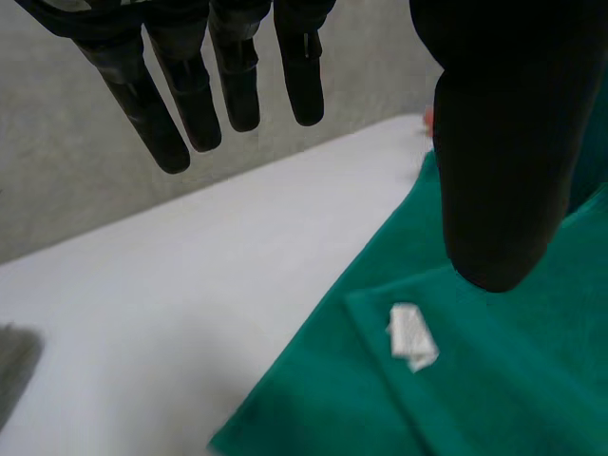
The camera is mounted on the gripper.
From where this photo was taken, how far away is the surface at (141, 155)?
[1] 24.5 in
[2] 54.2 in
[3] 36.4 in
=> [1]
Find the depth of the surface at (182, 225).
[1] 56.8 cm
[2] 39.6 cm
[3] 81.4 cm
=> [1]
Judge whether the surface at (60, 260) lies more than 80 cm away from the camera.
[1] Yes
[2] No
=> [2]
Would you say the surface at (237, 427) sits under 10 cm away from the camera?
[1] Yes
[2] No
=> [2]
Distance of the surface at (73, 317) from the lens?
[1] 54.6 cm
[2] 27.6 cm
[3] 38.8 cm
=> [3]
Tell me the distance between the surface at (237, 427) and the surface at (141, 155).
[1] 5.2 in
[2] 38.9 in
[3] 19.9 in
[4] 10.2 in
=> [3]
